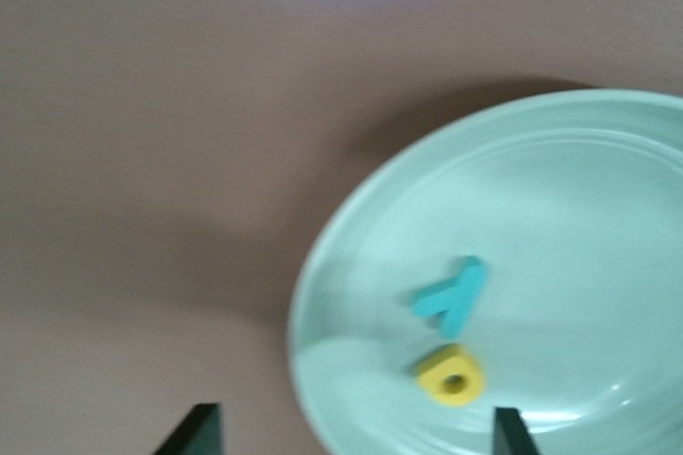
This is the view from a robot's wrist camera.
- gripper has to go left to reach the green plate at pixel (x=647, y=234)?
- no
